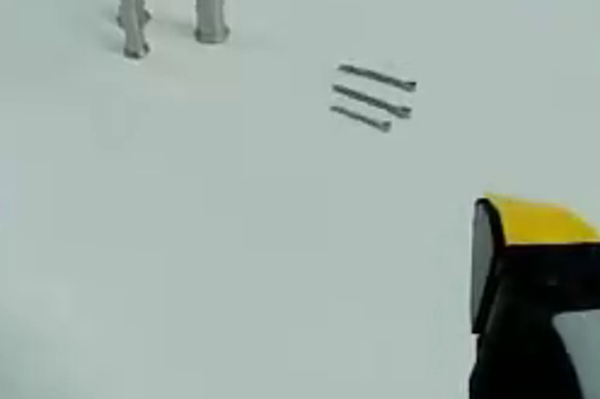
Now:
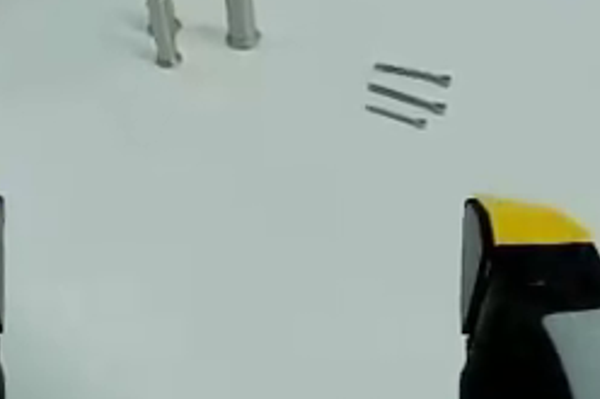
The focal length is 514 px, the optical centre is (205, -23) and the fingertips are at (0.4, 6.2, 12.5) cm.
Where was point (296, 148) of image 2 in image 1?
[263, 146]
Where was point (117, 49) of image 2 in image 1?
[87, 40]
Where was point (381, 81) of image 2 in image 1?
[346, 82]
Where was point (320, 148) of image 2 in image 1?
[287, 147]
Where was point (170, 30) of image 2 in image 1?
[139, 21]
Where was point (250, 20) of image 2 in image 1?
[219, 15]
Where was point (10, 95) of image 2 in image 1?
out of view
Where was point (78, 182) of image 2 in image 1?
[51, 174]
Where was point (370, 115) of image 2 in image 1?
[335, 117]
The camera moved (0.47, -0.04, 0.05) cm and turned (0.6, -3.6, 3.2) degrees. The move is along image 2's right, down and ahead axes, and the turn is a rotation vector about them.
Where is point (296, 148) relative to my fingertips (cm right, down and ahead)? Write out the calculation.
Match in image 1: (263, 146)
Lens distortion: too large to triangulate
Depth ≈ 27.2 cm
Right of the camera ≈ 5.1 cm
Down from the camera ≈ 9.6 cm
From the fingertips = (right, down, depth) - fingertips = (5.1, 9.6, 27.2) - (0.4, 6.2, 12.5) = (4.7, 3.4, 14.7) cm
Is that point where the fingertips would close? no
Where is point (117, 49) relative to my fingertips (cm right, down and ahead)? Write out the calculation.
Match in image 1: (87, 40)
Lens distortion: small
Without the rotation = (87, 40) rotated by (-0.6, 3.6, -3.2) degrees = (124, 50)
Parallax in x = 124 - 117 = 7 px, too small to triangulate
Depth ≈ 38.4 cm
Right of the camera ≈ -6.7 cm
Down from the camera ≈ 5.5 cm
From the fingertips = (right, down, depth) - fingertips = (-6.7, 5.5, 38.4) - (0.4, 6.2, 12.5) = (-7.1, -0.7, 25.9) cm
Is that point where the fingertips would close? no
